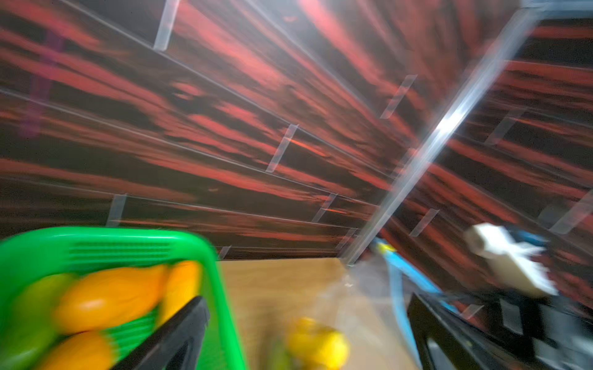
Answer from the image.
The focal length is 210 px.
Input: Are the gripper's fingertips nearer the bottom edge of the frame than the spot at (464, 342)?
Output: No
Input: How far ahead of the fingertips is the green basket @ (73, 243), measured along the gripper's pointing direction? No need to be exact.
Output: ~17 centimetres
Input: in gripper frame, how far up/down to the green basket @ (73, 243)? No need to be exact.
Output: Down by 11 centimetres
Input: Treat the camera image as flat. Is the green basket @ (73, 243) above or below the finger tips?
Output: Above
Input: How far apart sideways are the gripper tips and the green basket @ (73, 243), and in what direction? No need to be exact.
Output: Left by 33 centimetres
